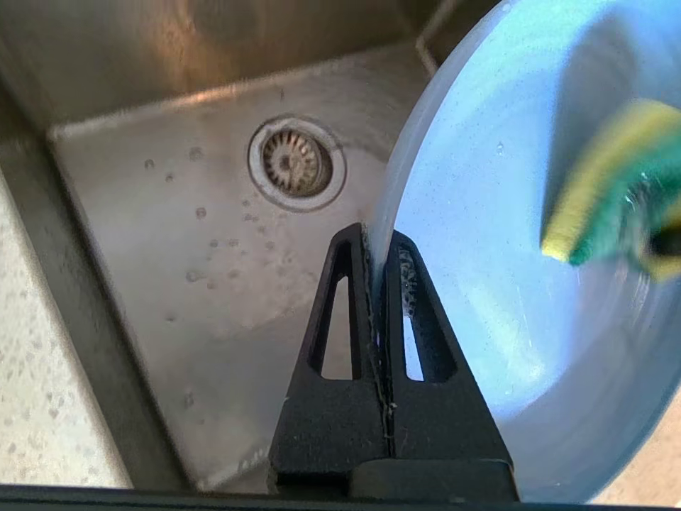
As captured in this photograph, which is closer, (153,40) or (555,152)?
(555,152)

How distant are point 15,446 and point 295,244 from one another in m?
0.35

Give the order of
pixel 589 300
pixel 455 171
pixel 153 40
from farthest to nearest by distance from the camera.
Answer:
pixel 153 40 → pixel 589 300 → pixel 455 171

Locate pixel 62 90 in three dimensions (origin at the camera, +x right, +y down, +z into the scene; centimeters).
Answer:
(-24.6, -14.6, 40.1)

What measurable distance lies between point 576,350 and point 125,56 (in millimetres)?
416

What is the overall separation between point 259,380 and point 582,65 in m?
0.39

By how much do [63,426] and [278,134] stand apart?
40.5 centimetres

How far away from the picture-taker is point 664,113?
0.622 ft

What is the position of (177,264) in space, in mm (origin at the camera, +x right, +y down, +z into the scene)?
(-165, 9, 464)

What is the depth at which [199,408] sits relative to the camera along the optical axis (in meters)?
0.43

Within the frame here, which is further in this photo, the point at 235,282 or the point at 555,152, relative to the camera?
the point at 235,282

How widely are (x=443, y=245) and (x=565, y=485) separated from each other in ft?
0.37

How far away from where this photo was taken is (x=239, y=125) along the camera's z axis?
1.726 feet

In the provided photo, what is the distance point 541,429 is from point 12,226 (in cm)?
26.9

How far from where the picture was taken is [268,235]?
0.51 meters

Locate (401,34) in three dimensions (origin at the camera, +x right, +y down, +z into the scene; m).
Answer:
(0.077, -0.283, 0.602)

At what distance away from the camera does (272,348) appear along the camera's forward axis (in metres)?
0.48

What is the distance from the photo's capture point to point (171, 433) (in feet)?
1.37

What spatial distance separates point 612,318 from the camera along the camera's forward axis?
0.707 ft

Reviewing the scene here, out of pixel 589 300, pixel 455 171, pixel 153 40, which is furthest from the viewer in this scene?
pixel 153 40

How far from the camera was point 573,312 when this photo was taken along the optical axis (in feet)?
0.68

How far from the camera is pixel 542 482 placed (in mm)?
187

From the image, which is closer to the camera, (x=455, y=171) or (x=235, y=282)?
(x=455, y=171)
